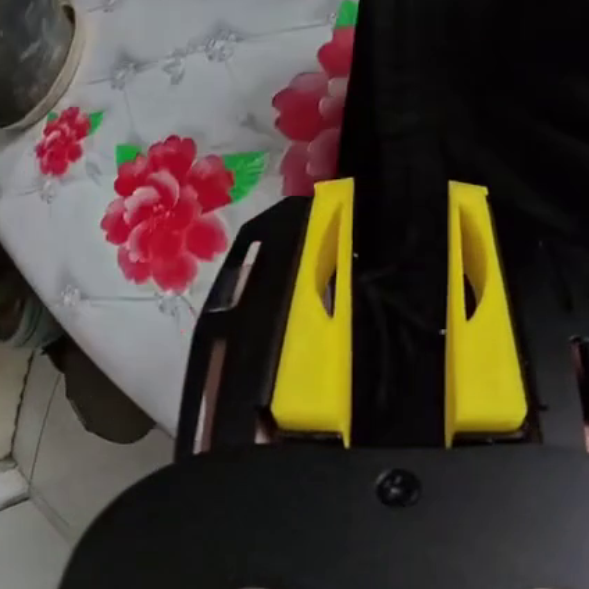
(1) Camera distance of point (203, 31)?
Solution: roughly 32.5 centimeters
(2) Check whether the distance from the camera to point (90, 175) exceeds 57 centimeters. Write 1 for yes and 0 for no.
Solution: 0
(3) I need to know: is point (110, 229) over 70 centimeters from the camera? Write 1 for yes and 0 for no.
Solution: 0
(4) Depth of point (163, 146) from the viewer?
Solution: roughly 33.4 centimeters
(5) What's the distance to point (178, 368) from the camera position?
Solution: roughly 32.1 centimeters
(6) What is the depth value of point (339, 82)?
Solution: roughly 28.5 centimeters
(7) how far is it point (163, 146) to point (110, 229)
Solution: roughly 8.8 centimeters
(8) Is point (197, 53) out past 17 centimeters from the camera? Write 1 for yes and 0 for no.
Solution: 1
